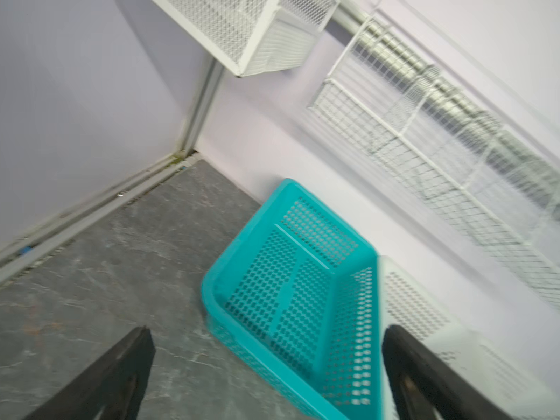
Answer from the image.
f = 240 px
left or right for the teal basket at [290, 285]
Right.
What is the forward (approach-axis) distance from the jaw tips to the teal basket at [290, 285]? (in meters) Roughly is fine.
0.29m.
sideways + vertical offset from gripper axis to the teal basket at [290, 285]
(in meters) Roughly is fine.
Right 0.06m; down 0.25m.
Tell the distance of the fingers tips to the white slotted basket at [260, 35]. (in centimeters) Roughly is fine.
21cm.
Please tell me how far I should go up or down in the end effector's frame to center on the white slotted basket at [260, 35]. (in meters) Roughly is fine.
Up 0.12m.
